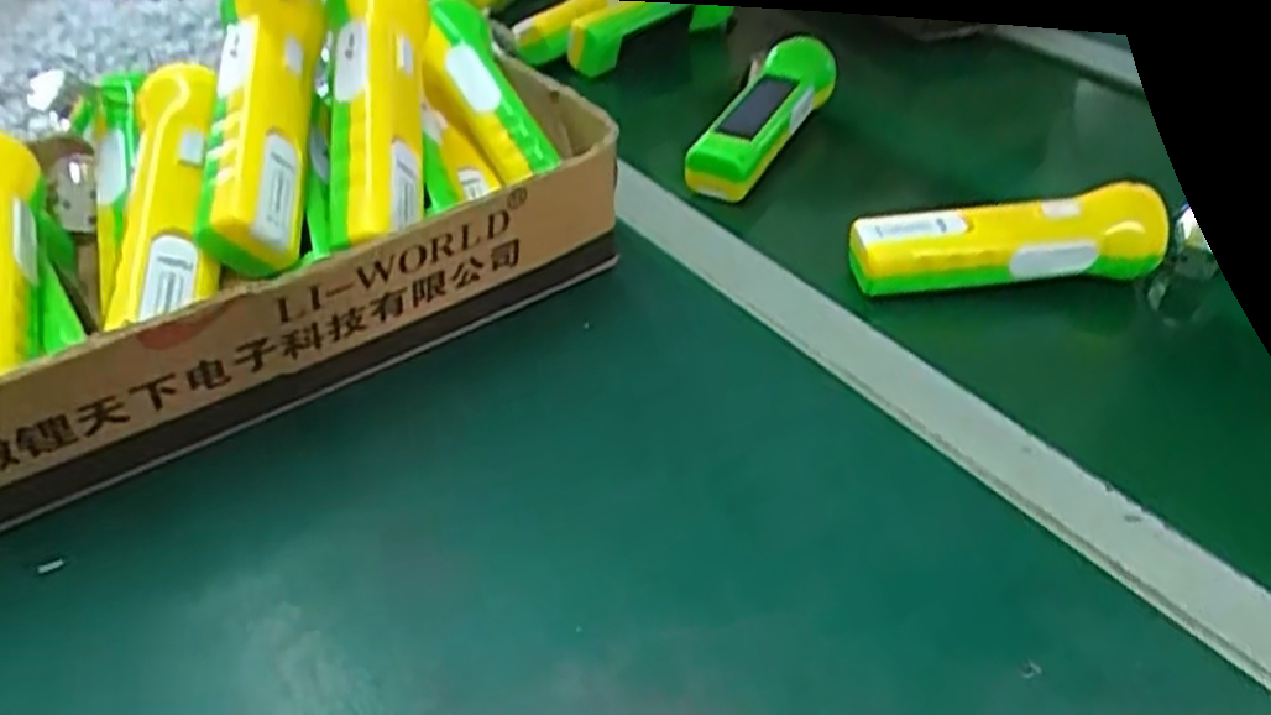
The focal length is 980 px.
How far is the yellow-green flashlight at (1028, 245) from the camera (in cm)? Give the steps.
Edges: (850, 270), (1169, 224)
Physical span ≈ 18.9 cm
Span in pixels = √((1169 - 850)² + (270 - 224)²) = 322 px
Depth = focal length × physical span / span in pixels = 980 × 18.9 / 322 = 57.5 cm
